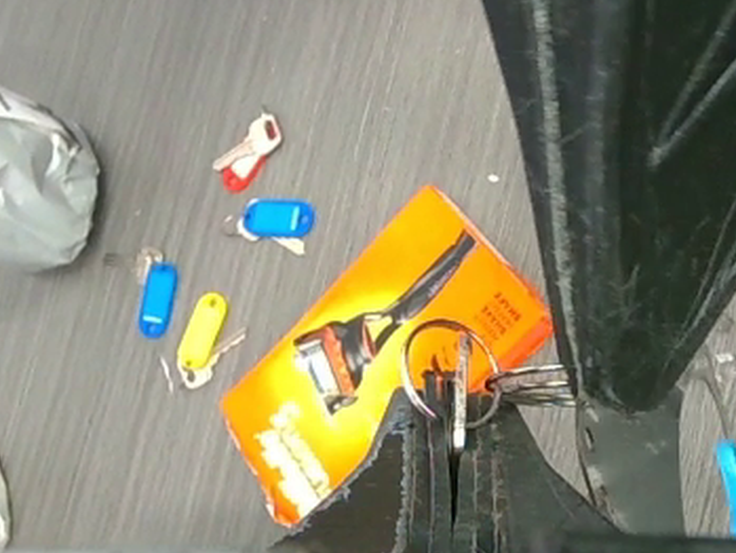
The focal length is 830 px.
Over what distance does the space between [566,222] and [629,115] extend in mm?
20

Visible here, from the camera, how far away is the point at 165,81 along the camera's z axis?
58.3cm

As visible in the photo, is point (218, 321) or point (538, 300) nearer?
point (538, 300)

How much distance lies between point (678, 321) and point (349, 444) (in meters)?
0.34

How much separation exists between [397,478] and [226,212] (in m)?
0.45

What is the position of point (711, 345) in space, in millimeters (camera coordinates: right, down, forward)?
(163, 32, 376)

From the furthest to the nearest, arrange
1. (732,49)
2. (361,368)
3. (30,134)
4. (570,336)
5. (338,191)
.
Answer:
1. (30,134)
2. (338,191)
3. (361,368)
4. (570,336)
5. (732,49)

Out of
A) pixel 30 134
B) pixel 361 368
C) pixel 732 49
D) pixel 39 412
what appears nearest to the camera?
pixel 732 49

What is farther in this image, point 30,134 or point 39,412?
point 39,412

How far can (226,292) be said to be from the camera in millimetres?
523

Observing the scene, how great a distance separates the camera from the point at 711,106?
98 millimetres

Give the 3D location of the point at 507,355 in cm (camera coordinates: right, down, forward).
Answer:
(6.9, 3.9, 40.3)

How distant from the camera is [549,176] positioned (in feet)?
0.37

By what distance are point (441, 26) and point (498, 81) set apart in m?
0.05

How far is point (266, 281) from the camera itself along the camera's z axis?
50.9 cm

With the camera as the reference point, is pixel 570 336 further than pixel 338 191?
No

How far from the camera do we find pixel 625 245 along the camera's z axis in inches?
3.99

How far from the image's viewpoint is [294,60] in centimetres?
53.3

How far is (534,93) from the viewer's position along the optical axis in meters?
0.11

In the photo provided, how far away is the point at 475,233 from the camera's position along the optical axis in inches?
16.67

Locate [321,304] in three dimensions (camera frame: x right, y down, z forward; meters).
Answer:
(-0.024, 0.016, 0.463)

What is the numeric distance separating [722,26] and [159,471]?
482mm

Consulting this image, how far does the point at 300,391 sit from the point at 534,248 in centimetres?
14.9
